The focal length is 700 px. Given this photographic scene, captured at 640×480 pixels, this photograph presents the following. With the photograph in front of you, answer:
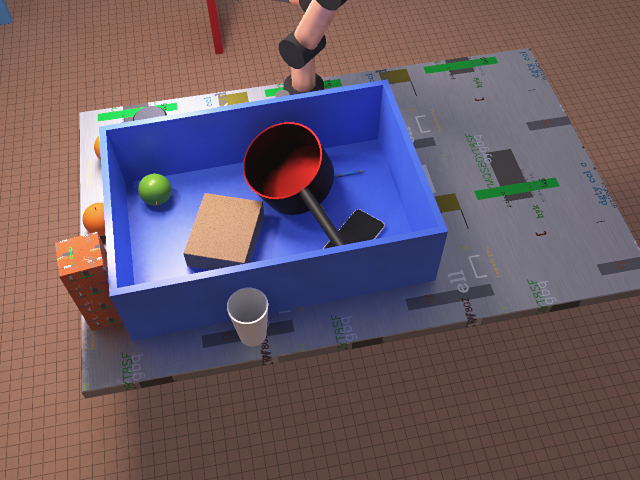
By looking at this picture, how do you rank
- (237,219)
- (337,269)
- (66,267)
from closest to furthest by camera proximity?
(66,267)
(337,269)
(237,219)

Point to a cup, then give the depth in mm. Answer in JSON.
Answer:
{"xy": [249, 310], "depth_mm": 1310}

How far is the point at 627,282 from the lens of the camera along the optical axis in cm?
139.2

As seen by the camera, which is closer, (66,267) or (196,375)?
(66,267)

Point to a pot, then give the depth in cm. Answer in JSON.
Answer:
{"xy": [289, 170], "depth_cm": 150.9}

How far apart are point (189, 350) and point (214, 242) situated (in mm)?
218

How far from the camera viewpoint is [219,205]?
144.0 centimetres

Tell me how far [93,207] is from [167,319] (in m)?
0.309

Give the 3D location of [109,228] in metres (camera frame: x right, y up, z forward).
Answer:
(-0.380, 0.021, 1.265)

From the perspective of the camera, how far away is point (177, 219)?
1.481 metres

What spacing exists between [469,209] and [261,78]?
1342 millimetres

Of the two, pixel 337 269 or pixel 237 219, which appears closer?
pixel 337 269

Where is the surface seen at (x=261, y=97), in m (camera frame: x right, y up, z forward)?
(-0.141, 0.343, 1.687)

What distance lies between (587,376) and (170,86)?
172.3cm

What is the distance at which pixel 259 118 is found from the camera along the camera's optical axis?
4.816 ft

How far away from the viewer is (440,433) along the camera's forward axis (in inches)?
72.69

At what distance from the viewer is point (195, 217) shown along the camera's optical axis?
58.43 inches

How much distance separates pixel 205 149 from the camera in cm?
150.8

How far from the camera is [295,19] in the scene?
9.157 ft
